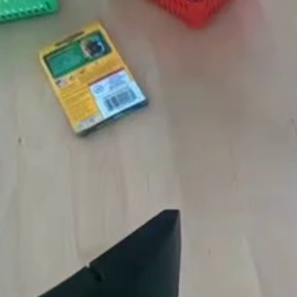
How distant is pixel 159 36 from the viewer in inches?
17.96

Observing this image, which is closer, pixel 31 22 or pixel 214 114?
pixel 214 114

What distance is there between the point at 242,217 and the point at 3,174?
0.718 feet

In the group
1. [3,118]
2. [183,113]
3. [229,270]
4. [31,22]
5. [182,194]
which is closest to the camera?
[229,270]

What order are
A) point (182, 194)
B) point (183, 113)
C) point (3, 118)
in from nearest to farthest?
point (182, 194) → point (183, 113) → point (3, 118)

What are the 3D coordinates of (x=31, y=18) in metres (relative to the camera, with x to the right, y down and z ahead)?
(-0.121, -0.138, 0.495)

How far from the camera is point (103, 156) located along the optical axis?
0.412 metres

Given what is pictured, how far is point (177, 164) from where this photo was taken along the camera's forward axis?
395 mm

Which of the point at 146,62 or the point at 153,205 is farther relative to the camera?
the point at 146,62

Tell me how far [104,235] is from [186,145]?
0.346ft

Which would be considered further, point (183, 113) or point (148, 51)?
point (148, 51)

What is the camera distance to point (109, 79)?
433 millimetres

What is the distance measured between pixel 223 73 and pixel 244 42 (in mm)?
43

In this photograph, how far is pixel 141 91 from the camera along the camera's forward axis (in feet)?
1.380

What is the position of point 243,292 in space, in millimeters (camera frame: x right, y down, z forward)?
(76, 114, 341)

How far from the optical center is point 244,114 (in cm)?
40.3

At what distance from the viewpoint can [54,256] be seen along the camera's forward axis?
15.04 inches

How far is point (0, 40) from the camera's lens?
0.489 m

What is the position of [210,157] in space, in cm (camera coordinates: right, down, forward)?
(5.7, 0.9, 39.2)

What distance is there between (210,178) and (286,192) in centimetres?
6.7

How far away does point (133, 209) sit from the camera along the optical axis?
0.386 meters

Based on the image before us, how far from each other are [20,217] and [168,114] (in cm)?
15.9

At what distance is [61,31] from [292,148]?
0.267 metres
